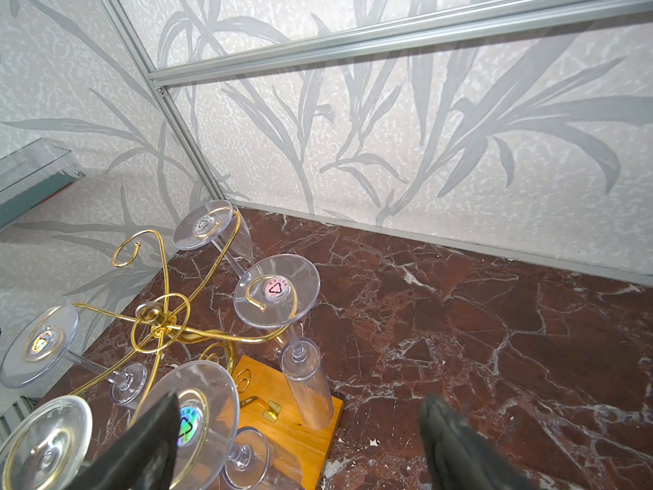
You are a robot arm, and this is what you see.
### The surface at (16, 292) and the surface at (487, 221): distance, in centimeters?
About 104.5 centimeters.

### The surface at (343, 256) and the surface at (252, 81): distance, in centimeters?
About 42.9 centimeters.

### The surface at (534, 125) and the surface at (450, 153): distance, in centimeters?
About 12.0 centimeters.

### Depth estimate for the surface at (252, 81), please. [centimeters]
About 60.8 centimeters.

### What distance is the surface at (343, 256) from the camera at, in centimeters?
About 67.4 centimeters.

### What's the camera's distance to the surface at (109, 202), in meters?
About 0.687 meters.

